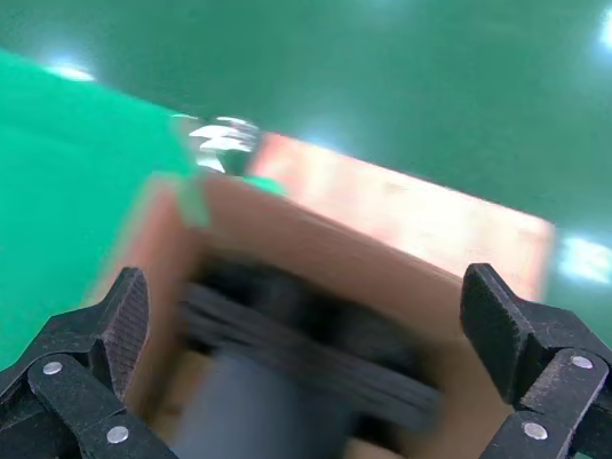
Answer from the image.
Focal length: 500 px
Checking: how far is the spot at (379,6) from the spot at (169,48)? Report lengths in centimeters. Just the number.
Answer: 22.2
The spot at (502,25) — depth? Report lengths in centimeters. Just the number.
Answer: 53.7
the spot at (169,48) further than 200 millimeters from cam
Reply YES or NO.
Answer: YES
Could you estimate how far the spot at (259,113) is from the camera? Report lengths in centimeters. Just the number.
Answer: 50.3
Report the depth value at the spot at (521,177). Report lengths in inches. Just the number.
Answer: 19.9
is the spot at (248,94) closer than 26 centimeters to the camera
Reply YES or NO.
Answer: NO
